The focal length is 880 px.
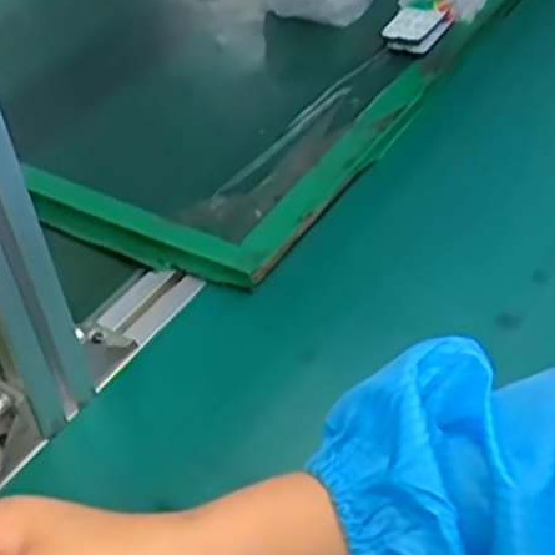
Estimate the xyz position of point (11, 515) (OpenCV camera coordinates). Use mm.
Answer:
(-109, 98, 359)

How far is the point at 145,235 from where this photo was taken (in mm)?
572

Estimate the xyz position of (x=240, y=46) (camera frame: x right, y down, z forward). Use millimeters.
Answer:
(-32, -200, 757)

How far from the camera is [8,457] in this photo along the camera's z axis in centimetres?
46.2

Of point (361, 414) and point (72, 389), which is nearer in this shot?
point (361, 414)

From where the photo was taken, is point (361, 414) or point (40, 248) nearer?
point (361, 414)

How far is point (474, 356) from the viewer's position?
1.247 feet

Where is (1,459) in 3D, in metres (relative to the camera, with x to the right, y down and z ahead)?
(-0.145, 0.096, 0.460)

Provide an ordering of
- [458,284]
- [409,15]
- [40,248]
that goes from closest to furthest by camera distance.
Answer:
1. [40,248]
2. [409,15]
3. [458,284]

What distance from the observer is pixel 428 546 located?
0.352 meters

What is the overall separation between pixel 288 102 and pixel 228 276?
20.8cm

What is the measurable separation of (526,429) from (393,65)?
401 millimetres

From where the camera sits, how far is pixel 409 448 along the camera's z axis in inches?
13.81

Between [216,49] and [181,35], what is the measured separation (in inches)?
3.25

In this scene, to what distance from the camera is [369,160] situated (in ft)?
2.036

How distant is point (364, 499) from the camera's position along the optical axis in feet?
1.168

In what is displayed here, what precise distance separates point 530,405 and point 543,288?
511mm

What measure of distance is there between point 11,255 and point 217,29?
415 mm

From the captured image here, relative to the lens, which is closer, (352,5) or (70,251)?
(70,251)

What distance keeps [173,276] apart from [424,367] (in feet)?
0.759

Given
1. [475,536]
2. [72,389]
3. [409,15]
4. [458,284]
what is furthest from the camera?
[458,284]

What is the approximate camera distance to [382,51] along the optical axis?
2.335ft

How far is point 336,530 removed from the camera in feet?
1.182
